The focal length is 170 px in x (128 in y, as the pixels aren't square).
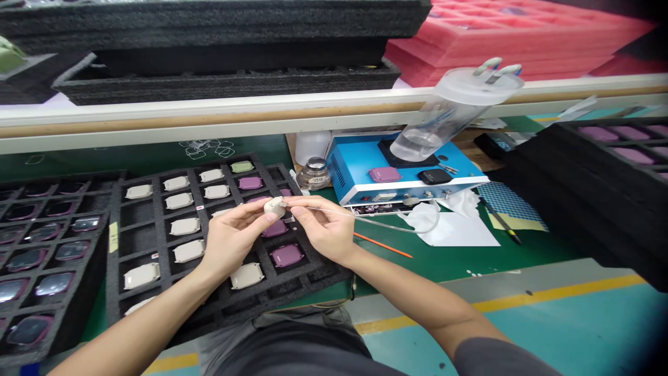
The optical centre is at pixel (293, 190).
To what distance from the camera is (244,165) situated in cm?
39.7

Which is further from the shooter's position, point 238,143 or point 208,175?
point 238,143

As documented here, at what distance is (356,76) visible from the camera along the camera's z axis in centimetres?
22.4

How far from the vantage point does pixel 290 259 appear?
0.911ft

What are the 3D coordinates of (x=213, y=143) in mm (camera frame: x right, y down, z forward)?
(-260, -204, 549)

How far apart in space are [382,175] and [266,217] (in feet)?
0.709

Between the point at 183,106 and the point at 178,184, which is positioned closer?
the point at 183,106

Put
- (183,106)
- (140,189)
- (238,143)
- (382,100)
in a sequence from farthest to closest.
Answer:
1. (238,143)
2. (140,189)
3. (382,100)
4. (183,106)

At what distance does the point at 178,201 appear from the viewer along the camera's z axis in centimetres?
34.0

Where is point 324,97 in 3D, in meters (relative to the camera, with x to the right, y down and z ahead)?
(0.043, -0.174, 0.237)

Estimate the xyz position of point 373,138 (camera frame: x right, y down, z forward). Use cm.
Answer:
(17.5, -15.0, 36.9)

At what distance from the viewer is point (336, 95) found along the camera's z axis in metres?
0.238

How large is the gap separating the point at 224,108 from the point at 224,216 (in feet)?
0.622

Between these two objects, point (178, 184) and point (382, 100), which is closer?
point (382, 100)

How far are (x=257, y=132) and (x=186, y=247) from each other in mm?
285

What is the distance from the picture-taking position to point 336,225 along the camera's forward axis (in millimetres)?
218

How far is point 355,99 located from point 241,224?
0.294m

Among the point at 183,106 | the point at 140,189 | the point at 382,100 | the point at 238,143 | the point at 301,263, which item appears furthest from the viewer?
the point at 238,143

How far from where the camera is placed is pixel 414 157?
0.303 meters

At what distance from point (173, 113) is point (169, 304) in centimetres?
30.7

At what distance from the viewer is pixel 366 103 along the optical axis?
9.65 inches

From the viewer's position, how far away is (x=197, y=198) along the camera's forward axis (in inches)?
13.48

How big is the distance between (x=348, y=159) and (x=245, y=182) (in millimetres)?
224
